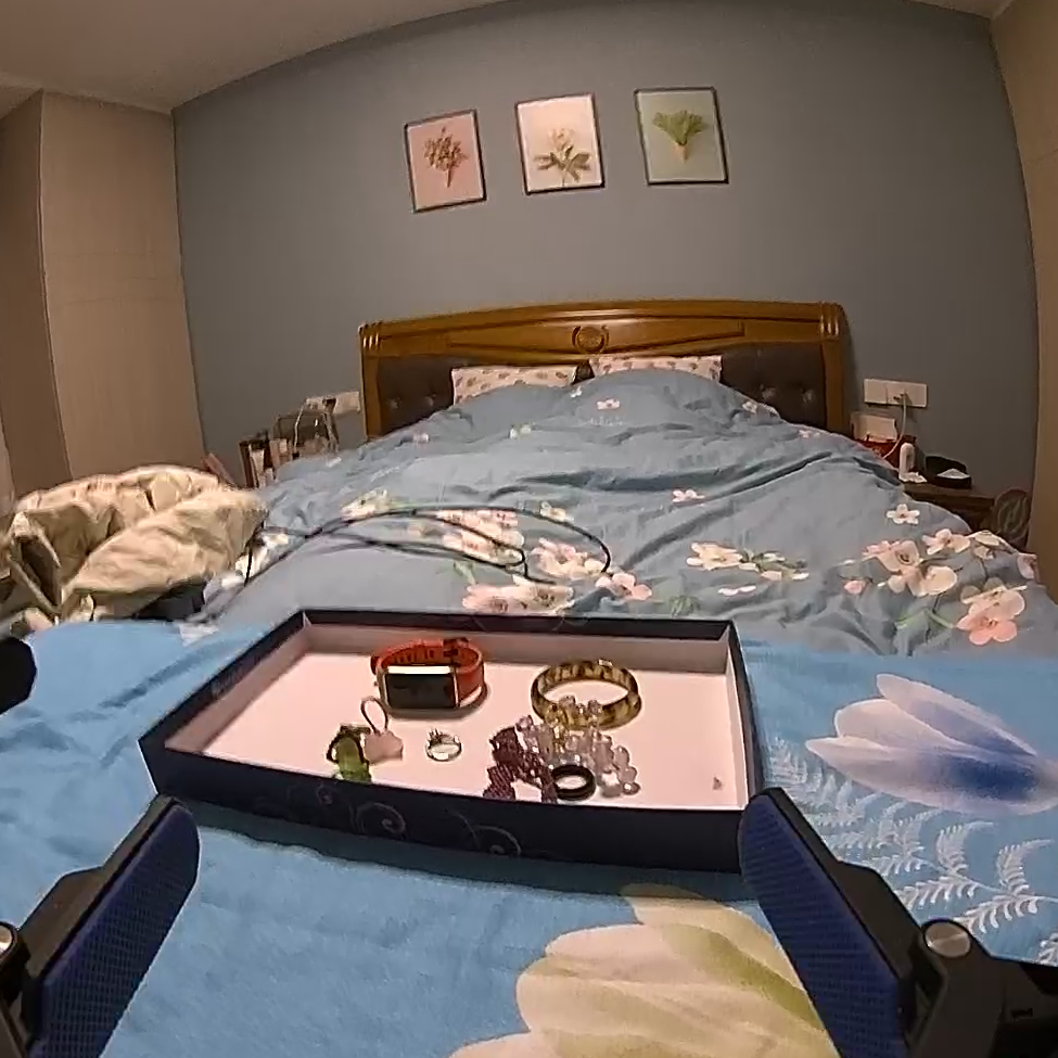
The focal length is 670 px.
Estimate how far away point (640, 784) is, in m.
0.303
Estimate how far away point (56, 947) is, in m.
0.065
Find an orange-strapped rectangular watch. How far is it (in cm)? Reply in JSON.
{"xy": [421, 677], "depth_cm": 37.8}
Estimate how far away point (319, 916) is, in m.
0.242
